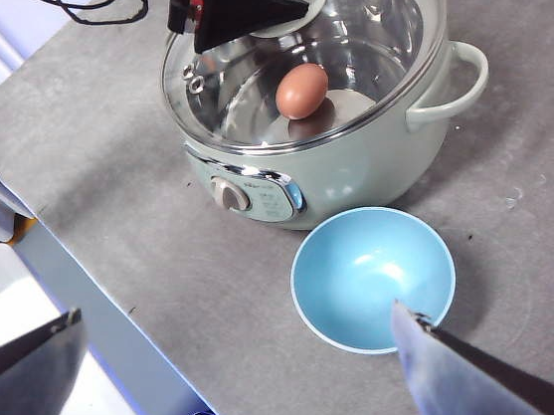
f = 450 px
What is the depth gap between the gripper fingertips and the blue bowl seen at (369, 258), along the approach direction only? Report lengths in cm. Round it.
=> 24 centimeters.
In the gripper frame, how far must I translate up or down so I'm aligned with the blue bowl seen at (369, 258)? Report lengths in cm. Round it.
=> 9 centimeters down.
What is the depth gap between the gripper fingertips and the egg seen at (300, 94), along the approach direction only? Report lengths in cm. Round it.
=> 31 centimeters.
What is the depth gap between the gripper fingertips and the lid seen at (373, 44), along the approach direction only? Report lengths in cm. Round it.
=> 35 centimeters.
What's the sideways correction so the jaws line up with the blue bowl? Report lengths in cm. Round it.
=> 11 centimeters to the right.
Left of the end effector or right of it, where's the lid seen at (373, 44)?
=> Right.
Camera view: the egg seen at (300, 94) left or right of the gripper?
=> Right.
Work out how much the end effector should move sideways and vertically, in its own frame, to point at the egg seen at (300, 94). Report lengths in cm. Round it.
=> 5 centimeters to the right; 4 centimeters up.
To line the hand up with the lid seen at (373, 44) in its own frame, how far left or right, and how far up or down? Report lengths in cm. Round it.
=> 13 centimeters to the right; 9 centimeters up.
